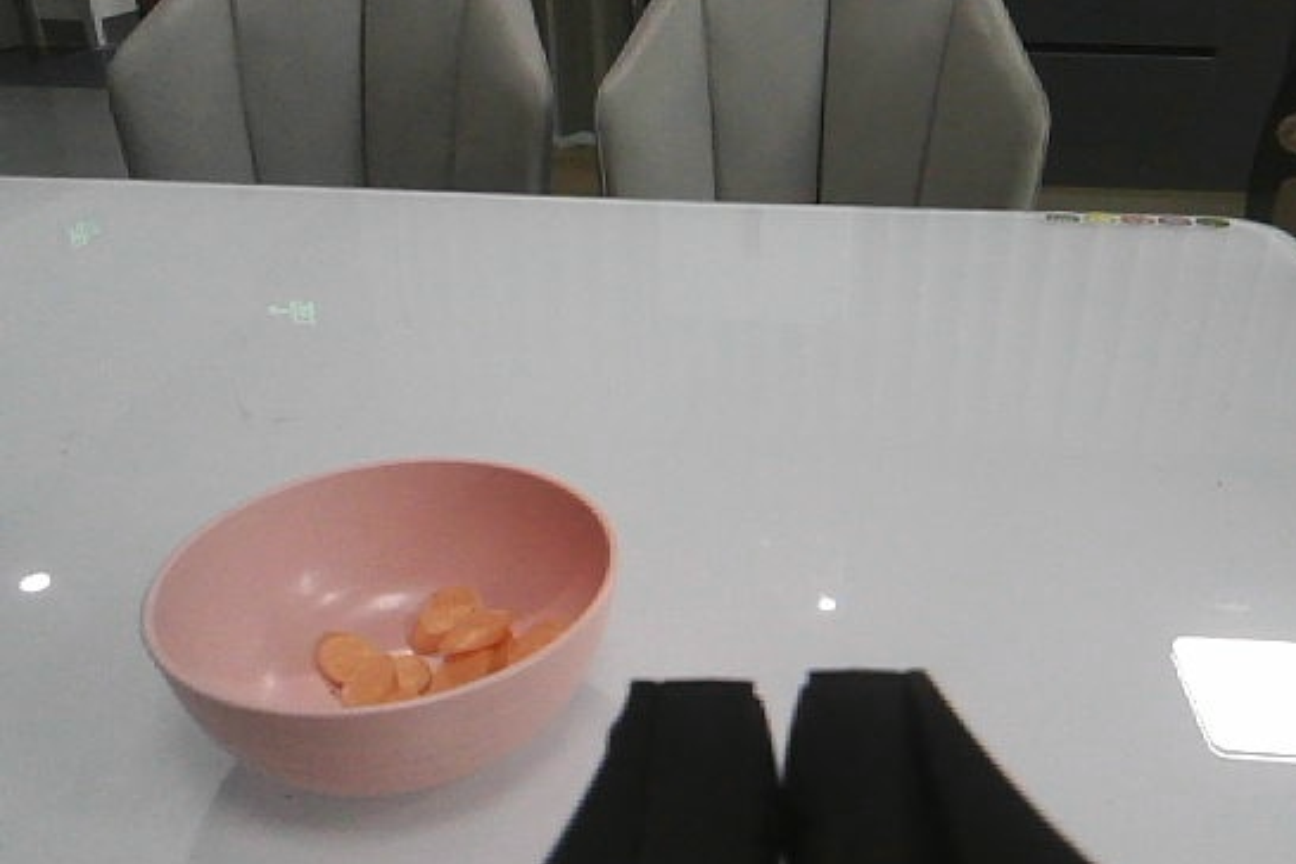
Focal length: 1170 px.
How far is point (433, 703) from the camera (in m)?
0.301
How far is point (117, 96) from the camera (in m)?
1.248
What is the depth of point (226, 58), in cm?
129.8
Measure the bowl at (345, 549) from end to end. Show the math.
True size ≈ 12.6 cm
Opposite edges: (143, 627), (604, 627)
Apparent size = 604 - 143 = 461 px
